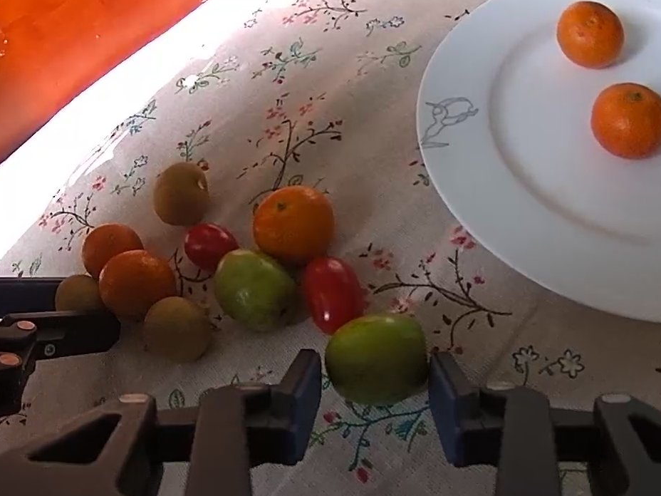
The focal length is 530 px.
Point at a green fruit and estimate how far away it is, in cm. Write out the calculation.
Position in the image: (377, 355)
Opposite edges: (376, 314), (376, 405)
Apparent size = 405 - 314 = 91 px
Actual size ≈ 2.5 cm
Distance from the camera = focal length * actual size / apparent size = 530 * 2.5 / 91 = 14.6 cm
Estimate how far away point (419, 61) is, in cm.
26.5
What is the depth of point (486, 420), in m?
0.094
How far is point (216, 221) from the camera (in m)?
0.238
